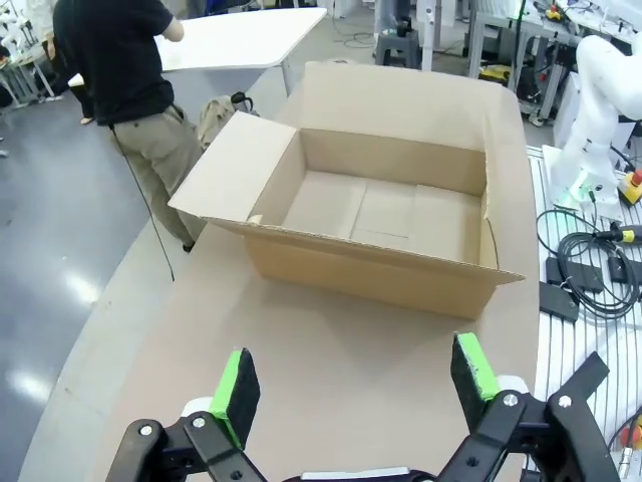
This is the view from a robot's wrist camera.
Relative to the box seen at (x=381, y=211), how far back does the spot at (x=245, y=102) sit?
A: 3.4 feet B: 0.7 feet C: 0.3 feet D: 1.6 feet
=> A
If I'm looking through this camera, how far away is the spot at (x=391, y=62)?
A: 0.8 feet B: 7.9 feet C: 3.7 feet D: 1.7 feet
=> B
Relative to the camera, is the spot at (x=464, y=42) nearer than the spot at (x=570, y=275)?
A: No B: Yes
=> A
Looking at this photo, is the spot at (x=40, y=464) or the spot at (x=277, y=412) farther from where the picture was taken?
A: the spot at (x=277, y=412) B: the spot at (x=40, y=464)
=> B
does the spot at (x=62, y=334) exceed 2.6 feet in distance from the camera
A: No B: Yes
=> B
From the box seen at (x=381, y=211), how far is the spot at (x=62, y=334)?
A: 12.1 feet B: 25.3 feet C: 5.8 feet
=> C
